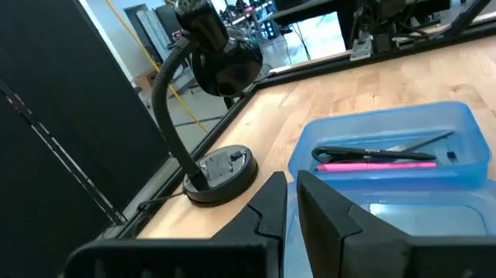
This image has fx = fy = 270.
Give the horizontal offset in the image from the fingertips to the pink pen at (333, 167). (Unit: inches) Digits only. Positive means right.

+3.2

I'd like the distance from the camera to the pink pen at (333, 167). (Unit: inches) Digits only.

13.7

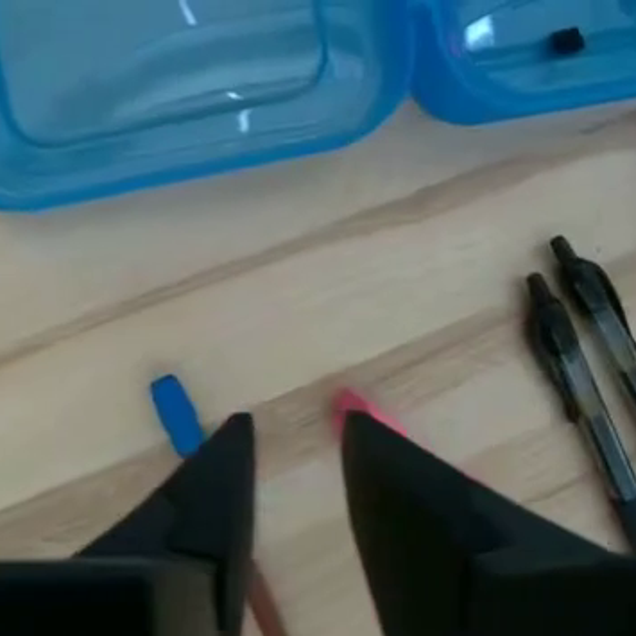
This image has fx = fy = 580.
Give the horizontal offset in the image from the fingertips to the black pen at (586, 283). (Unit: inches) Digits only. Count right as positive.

+4.3

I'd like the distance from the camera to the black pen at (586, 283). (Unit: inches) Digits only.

7.9

